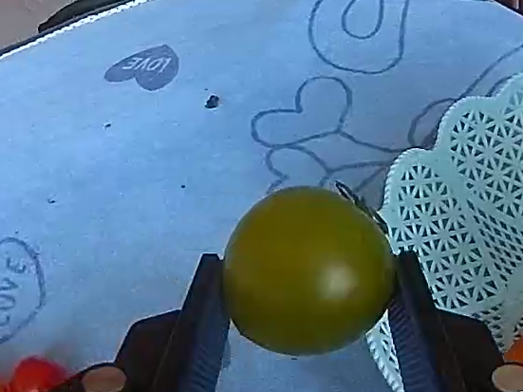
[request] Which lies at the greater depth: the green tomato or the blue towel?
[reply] the blue towel
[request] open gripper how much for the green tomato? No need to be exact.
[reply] 3 centimeters
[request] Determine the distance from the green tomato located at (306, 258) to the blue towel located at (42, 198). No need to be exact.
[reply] 30 centimeters
